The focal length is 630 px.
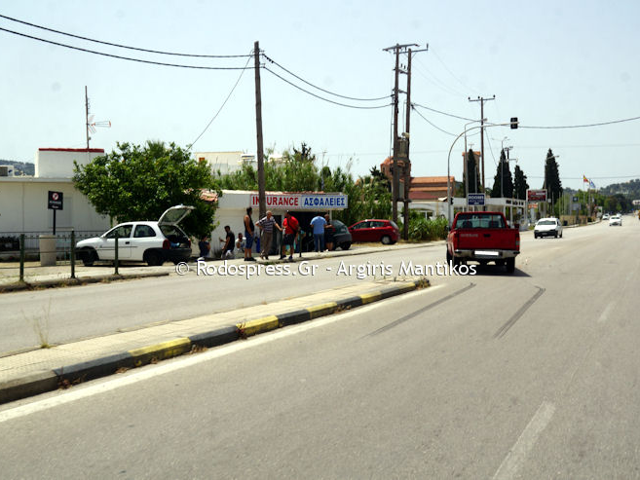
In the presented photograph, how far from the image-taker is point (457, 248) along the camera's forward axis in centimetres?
1768

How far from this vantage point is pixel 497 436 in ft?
14.0

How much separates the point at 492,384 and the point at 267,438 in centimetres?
238

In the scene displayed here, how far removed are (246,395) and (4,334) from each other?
15.0 ft

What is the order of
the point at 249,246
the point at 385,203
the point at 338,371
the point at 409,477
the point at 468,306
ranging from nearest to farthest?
the point at 409,477, the point at 338,371, the point at 468,306, the point at 249,246, the point at 385,203

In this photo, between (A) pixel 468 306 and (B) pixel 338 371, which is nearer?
(B) pixel 338 371

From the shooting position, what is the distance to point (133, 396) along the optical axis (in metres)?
5.22

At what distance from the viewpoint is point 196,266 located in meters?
20.9

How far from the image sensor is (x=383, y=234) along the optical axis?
37.9m

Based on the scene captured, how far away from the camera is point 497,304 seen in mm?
11022

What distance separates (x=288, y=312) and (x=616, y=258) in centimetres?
1784

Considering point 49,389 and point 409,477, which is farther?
point 49,389

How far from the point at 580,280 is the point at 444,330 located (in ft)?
26.7

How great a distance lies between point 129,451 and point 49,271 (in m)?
13.8

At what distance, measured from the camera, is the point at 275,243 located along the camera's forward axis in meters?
27.3

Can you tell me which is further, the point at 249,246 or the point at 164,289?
the point at 249,246

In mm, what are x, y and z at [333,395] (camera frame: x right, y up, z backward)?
(114, -1298, -5214)

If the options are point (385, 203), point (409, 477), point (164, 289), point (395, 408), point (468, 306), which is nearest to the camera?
point (409, 477)

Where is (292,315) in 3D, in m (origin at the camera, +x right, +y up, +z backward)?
(-0.39, -1.09, -8.98)

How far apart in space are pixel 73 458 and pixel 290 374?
2441 millimetres

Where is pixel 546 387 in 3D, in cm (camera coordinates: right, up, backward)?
(201, -131, -555)

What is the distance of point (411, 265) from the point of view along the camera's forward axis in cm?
2073

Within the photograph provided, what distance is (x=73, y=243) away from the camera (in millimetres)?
16144
